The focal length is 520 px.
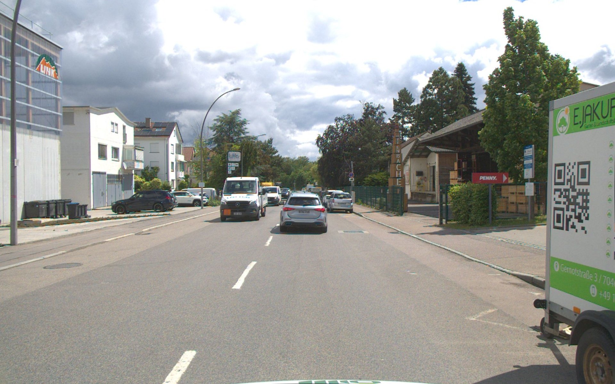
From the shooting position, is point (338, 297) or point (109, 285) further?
point (109, 285)

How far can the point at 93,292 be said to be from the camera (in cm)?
809

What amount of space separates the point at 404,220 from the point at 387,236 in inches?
332

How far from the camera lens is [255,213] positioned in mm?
26960

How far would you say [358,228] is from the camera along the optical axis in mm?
22507

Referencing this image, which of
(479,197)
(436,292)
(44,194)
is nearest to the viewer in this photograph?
(436,292)

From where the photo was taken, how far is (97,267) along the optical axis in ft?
36.1

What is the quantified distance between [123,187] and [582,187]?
60.3m

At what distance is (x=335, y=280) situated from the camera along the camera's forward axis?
904 cm

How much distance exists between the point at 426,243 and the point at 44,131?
34.6m

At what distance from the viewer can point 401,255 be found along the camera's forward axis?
1297 cm

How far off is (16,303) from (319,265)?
559cm

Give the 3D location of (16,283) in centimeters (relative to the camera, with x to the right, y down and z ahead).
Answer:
(-538, 163, 938)

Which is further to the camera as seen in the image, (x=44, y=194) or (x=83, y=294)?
(x=44, y=194)

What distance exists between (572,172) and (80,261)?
36.6 ft

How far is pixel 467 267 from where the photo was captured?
1097cm

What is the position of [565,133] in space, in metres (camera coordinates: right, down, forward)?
(2.25, -0.47, 4.61)

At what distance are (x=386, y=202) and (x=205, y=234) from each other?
20759 millimetres

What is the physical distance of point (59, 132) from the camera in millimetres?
40415

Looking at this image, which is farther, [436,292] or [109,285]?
[109,285]

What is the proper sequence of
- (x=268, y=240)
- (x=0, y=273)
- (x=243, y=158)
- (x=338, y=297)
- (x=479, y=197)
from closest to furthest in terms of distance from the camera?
(x=338, y=297) → (x=0, y=273) → (x=268, y=240) → (x=479, y=197) → (x=243, y=158)

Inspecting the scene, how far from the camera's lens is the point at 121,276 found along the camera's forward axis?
9755 mm

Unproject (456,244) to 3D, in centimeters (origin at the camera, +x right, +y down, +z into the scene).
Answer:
(426, 157, 1532)
